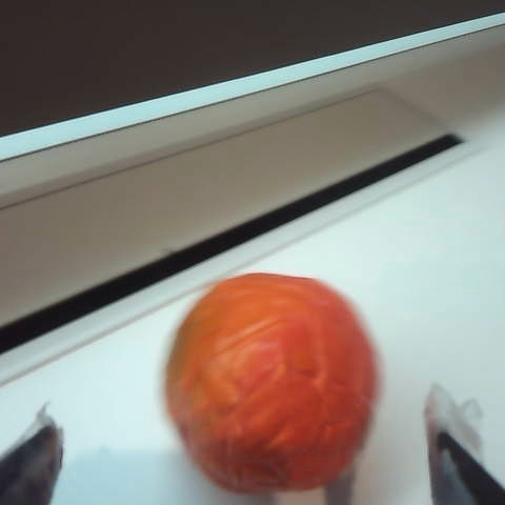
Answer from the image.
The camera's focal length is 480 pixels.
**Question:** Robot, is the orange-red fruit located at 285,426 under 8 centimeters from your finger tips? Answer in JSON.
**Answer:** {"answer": true}

